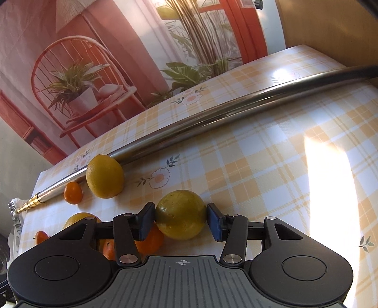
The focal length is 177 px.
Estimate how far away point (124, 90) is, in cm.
59.5
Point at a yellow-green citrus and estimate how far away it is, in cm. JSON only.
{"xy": [180, 214], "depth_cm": 12.4}
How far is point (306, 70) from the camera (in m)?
0.219
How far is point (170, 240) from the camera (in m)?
0.169
